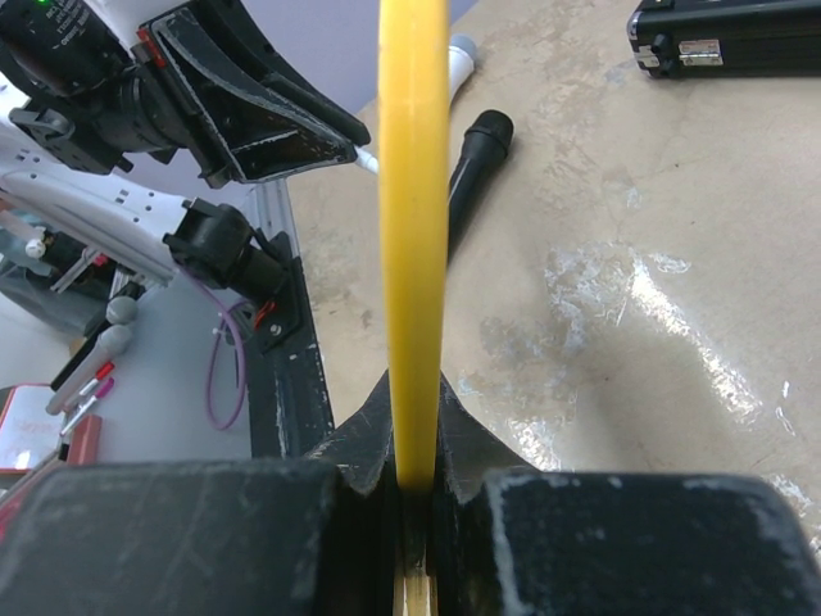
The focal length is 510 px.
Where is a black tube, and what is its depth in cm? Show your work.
Pixel: (485, 146)
Edges: (449, 258), (497, 110)
Apparent span = √((497 - 449)² + (258 - 110)²) = 156 px
Actual span ≈ 15.9 cm
Depth = focal length × actual span / apparent span = 510 × 15.9 / 156 = 52.0 cm
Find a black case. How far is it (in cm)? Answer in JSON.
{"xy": [680, 37], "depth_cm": 40.4}
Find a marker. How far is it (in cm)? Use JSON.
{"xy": [107, 385], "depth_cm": 85.3}
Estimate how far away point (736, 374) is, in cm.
31.0
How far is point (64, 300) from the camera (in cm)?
185.8
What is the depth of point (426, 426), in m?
0.078
